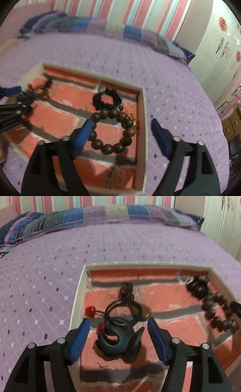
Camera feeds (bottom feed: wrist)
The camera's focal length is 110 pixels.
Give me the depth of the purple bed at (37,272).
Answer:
about 246 millimeters
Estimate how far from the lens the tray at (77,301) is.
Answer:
about 148 millimeters
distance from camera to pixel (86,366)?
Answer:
about 110 millimeters
